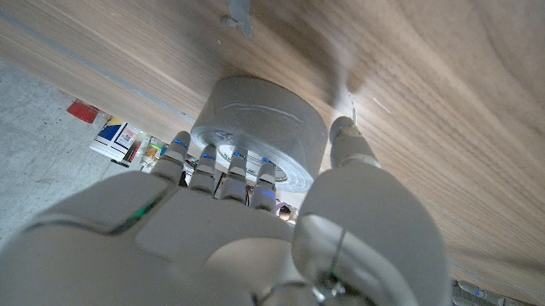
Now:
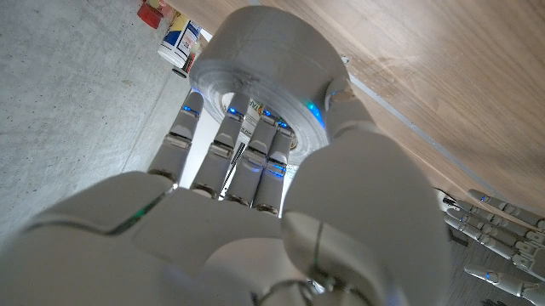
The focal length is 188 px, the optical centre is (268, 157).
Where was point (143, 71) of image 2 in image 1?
[73, 164]
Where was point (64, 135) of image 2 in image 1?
out of view
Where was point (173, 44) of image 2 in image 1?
[109, 139]
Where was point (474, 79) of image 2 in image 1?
[427, 196]
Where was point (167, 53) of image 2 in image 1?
[101, 148]
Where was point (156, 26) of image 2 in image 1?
[90, 121]
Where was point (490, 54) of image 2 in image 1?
[439, 182]
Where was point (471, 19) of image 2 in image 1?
[414, 157]
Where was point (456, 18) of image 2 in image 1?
[398, 154]
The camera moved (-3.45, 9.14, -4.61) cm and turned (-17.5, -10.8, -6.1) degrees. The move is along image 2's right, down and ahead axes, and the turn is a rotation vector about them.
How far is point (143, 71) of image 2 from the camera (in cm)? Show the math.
Same point in image 1: (73, 164)
Lens distortion: small, but non-square pixels can throw off triangulation
Depth by eye ≈ 106.4 cm
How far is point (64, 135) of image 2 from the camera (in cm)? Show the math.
Same point in image 1: out of view, so can't triangulate
Depth by eye ≈ 73.9 cm
